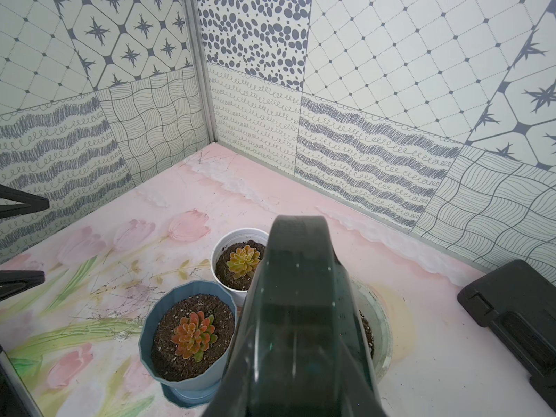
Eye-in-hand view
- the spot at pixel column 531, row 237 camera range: 505 mm
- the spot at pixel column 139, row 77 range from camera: 681 mm
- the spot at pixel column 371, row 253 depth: 606 mm
